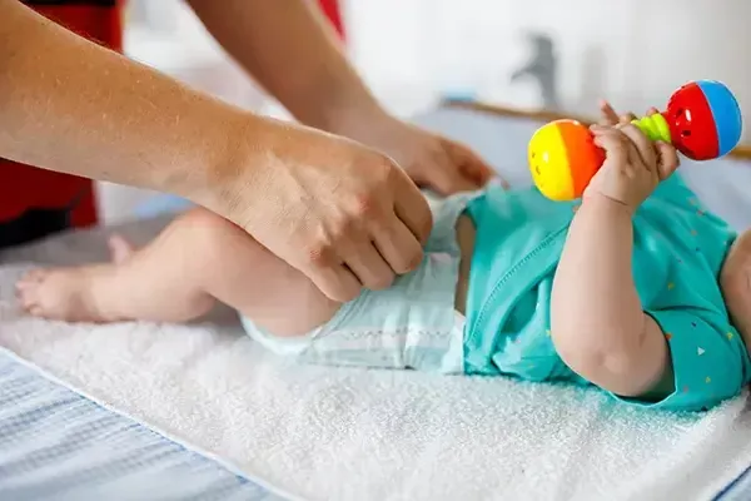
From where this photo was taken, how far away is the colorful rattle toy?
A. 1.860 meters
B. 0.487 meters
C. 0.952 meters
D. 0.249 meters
C

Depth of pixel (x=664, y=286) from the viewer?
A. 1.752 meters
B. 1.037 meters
B

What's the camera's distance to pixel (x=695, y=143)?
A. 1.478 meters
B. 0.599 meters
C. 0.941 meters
C

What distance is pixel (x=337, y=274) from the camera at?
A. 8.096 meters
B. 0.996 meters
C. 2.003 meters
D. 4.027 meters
B

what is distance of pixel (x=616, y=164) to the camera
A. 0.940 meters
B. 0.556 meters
A

